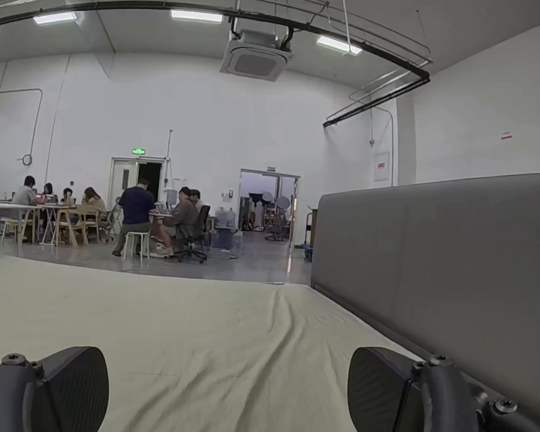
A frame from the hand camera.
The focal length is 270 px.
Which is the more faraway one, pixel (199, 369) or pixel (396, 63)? Pixel (396, 63)
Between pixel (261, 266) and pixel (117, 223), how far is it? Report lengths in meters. About 3.58 metres
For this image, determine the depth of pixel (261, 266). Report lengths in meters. About 4.84 metres
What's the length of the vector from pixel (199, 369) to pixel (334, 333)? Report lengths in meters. About 0.49 metres
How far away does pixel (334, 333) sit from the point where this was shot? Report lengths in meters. About 0.85 metres
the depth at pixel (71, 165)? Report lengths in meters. About 5.94 metres
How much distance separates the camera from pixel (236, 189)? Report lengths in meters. About 7.38 metres
